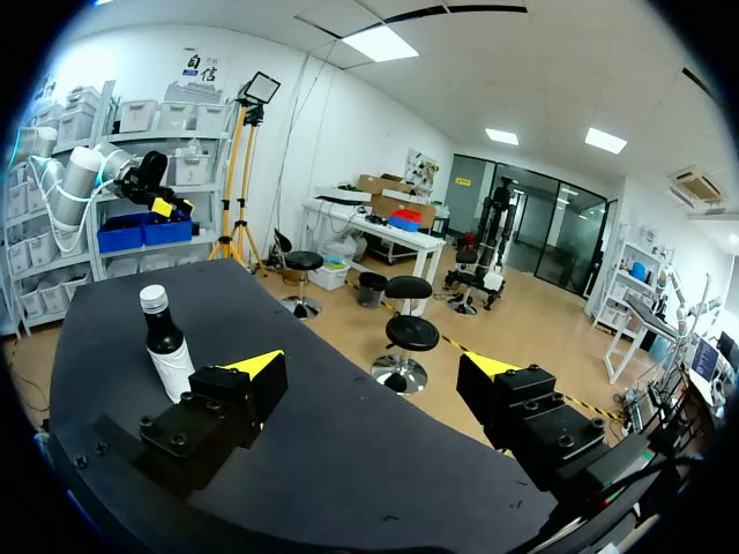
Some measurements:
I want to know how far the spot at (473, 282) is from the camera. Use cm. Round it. 280 cm
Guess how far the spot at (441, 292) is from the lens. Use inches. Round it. 121 in
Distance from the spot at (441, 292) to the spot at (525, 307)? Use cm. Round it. 139 cm
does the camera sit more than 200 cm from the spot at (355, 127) yes
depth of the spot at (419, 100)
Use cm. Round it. 306 cm
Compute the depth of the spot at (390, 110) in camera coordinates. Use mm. 3212 mm
